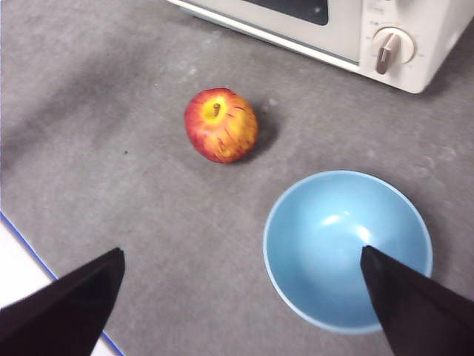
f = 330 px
the red apple physical width - 8 centimetres
depth to the blue bowl - 30 centimetres
distance camera to the oven - 31 centimetres
estimated depth of the red apple - 32 centimetres
